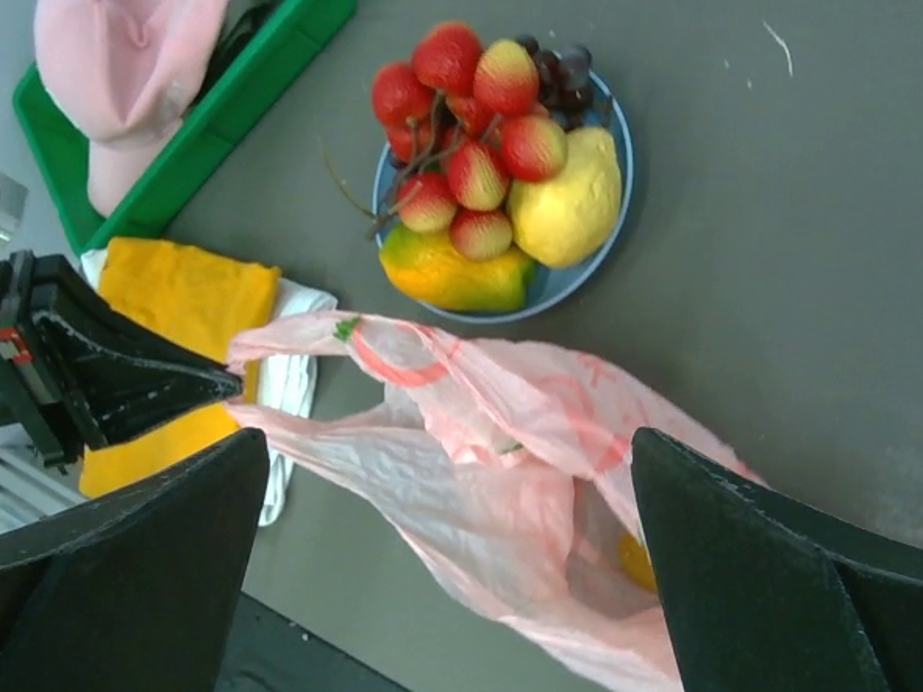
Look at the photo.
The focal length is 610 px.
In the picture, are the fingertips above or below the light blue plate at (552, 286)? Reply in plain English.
The fingertips appear below the light blue plate at (552, 286) in the picture.
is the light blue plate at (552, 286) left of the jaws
No.
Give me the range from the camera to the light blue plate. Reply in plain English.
Its depth is about 16.5 inches.
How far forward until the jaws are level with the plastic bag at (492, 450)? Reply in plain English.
Roughly 4.4 inches ahead of the tips.
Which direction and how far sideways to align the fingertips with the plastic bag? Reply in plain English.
For the plastic bag: 0.8 inches to the right.
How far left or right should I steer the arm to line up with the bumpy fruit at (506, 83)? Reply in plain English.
It's 1.1 inches to the right.
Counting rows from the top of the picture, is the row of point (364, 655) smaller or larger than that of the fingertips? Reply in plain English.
The row number is larger for point (364, 655).
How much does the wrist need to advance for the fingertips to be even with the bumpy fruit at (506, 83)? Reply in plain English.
That'd be 9.7 inches.
